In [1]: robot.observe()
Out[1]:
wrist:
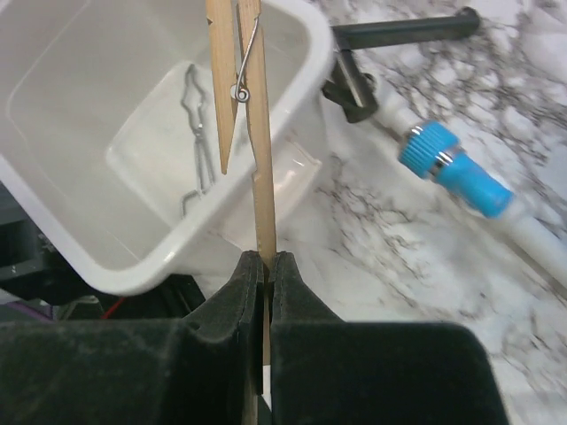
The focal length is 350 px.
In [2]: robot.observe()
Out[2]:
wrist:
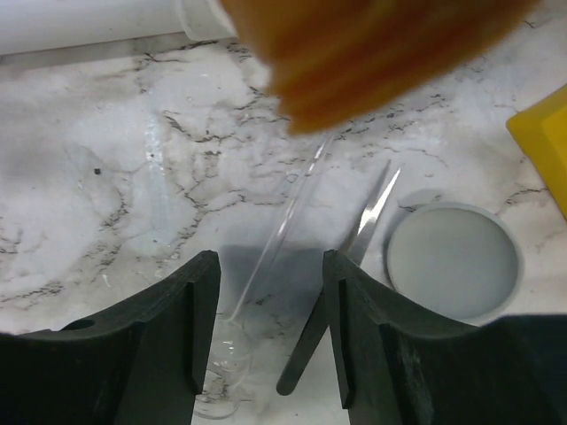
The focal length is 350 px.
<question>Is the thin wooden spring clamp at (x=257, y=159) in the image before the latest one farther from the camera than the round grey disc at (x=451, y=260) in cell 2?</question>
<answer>No</answer>
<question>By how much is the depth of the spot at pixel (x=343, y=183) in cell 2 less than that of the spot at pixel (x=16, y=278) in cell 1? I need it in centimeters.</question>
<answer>12.3</answer>
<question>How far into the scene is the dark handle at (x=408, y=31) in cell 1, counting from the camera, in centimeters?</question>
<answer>33.6</answer>
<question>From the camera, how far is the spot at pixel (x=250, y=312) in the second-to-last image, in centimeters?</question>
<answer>8.3</answer>
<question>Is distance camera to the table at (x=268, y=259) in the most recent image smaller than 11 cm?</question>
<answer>No</answer>
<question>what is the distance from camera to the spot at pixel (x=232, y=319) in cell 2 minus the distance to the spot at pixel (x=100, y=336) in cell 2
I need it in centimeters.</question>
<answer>10.5</answer>
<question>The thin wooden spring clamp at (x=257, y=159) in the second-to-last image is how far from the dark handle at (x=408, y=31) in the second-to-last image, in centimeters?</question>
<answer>29.5</answer>
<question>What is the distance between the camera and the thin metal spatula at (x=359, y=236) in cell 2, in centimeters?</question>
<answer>16.0</answer>
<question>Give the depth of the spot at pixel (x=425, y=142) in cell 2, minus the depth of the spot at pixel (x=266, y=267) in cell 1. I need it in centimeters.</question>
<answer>3.0</answer>
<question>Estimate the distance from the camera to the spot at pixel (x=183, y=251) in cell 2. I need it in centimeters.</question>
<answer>16.3</answer>
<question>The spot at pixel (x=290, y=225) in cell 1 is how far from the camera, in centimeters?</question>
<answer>37.8</answer>
